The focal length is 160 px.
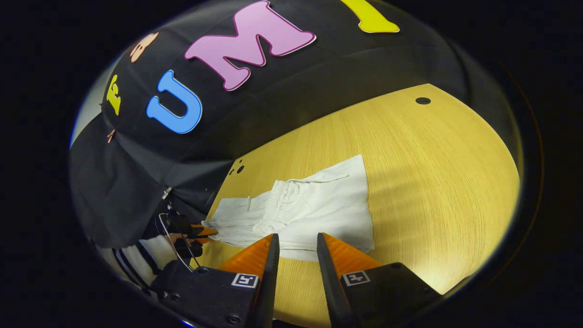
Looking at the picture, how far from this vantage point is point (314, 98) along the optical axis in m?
0.57

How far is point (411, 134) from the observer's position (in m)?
0.31

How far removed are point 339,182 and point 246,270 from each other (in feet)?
0.95

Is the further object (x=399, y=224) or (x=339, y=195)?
(x=339, y=195)

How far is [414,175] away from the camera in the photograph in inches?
9.60

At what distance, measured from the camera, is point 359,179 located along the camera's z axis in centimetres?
30.4

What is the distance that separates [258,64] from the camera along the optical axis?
44.1cm

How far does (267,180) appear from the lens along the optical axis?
581 mm

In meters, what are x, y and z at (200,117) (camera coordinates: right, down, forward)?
(-0.449, -0.263, 0.627)

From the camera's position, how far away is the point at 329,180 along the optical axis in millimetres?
350

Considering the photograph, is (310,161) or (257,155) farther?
(257,155)

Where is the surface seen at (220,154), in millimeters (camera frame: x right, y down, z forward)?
(-429, -72, 858)

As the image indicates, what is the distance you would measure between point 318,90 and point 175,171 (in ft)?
3.56

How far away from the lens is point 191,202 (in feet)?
3.31

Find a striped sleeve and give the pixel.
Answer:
(146, 254)

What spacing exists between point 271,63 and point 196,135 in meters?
0.58

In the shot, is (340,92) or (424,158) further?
(340,92)

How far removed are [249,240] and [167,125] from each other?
0.81m
